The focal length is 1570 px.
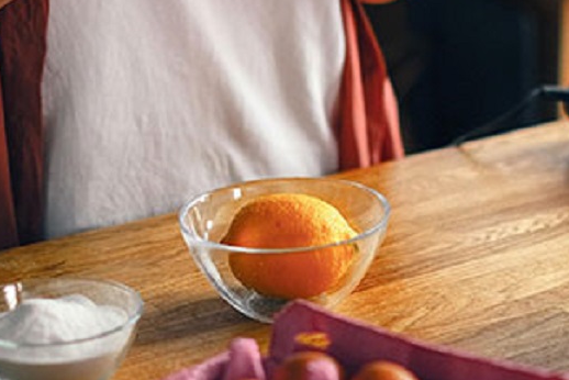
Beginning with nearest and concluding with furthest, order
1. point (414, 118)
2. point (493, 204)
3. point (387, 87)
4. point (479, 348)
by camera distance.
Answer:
point (479, 348)
point (493, 204)
point (387, 87)
point (414, 118)

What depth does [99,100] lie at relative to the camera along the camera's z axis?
4.75 feet

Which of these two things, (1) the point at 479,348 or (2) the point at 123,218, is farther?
(2) the point at 123,218

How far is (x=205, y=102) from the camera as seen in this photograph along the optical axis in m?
1.49

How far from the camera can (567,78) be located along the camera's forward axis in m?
2.58

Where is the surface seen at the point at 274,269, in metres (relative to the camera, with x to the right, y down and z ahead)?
(-0.01, 0.06, 1.11)

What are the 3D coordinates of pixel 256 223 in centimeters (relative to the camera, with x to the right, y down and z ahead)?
(-2, 2, 113)

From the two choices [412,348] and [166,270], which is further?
[166,270]

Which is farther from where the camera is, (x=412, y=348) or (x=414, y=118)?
(x=414, y=118)

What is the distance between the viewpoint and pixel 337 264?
3.70ft

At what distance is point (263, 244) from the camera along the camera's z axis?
3.67 feet

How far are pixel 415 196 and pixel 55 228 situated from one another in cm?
34

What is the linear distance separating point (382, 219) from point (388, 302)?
63 mm

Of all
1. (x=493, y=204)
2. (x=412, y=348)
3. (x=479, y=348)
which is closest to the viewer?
(x=412, y=348)

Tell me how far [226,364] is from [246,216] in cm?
22

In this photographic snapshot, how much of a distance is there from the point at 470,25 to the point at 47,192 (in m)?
1.48

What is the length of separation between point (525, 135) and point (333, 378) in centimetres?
70

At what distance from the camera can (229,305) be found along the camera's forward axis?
1.18 m

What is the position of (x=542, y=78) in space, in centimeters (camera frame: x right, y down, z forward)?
(44, -19, 265)

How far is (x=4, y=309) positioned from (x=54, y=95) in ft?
1.24

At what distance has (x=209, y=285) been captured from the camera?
48.1 inches

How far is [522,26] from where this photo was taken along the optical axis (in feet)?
8.63

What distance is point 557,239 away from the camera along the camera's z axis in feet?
4.19
